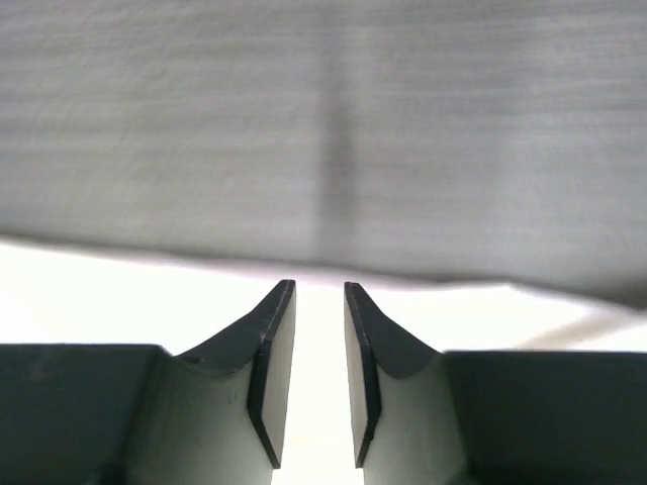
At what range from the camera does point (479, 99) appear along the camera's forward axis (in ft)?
0.595

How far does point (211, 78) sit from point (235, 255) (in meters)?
0.095

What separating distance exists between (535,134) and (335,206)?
100 mm

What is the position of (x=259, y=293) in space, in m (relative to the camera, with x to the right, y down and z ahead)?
(-0.037, 0.029, 0.222)

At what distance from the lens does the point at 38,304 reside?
0.849ft

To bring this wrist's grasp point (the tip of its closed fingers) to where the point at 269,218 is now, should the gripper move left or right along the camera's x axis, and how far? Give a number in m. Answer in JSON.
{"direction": "left", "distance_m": 0.028}

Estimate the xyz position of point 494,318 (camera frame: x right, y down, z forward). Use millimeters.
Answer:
(87, 39, 202)

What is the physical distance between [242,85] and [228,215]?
6.9 centimetres

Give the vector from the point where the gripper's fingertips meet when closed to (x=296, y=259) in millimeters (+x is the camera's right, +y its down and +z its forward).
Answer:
(-13, -8, 70)

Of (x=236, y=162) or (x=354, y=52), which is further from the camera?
(x=236, y=162)

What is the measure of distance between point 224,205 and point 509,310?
0.160m

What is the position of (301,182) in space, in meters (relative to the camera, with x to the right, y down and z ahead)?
(-0.012, -0.031, 0.207)

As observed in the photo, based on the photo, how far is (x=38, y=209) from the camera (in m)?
0.241

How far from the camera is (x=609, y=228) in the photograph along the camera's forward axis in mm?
187

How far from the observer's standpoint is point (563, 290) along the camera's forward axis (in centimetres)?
19.9

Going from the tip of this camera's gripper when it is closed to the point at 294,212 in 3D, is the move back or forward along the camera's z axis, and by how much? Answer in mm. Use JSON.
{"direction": "forward", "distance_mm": 63}

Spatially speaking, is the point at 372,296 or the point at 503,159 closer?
the point at 503,159

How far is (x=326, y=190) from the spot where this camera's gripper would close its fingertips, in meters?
0.072

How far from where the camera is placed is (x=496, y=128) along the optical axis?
183 millimetres

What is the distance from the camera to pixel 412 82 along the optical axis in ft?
0.604

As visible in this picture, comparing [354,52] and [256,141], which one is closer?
[354,52]

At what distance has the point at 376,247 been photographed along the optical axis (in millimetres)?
210

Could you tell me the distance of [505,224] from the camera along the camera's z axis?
19.5 cm

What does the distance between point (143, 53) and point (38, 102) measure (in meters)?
0.072

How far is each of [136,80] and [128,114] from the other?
1.9 centimetres
